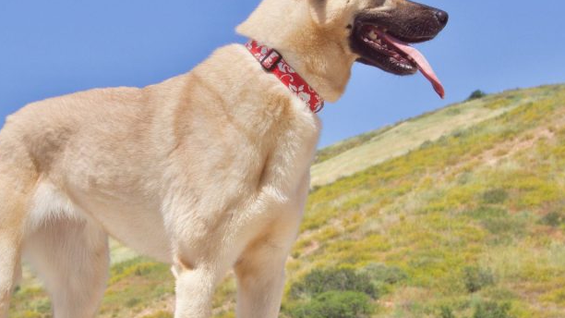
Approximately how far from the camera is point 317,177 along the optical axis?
51.4 meters

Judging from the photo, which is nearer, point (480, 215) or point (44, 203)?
point (44, 203)

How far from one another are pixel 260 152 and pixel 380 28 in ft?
3.61

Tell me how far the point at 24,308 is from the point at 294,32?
2641cm

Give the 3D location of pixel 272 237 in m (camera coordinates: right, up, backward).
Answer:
(-0.06, -0.51, -5.78)

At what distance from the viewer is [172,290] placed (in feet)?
90.0

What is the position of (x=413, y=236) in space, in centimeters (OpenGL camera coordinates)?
(378, -224, -2590)

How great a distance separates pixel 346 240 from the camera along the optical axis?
27.7 meters

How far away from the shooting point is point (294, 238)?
5.90 m

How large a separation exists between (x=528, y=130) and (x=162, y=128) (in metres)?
34.5

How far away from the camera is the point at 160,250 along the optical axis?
238 inches

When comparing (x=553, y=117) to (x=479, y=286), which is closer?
(x=479, y=286)

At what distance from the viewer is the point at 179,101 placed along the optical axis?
598cm

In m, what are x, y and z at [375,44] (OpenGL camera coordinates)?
(0.59, 0.72, -5.70)

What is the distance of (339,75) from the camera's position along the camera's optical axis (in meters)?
5.78

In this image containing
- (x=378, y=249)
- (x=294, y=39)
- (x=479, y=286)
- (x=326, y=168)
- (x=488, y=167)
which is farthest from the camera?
(x=326, y=168)

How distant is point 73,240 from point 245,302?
1.58 m

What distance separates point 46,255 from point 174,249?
1638 mm

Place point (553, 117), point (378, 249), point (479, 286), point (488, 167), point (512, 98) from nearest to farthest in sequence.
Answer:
point (479, 286) < point (378, 249) < point (488, 167) < point (553, 117) < point (512, 98)

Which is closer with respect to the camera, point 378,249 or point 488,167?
point 378,249

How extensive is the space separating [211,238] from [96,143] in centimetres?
130

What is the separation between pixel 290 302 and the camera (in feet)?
71.7

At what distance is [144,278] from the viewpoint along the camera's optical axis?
30743mm
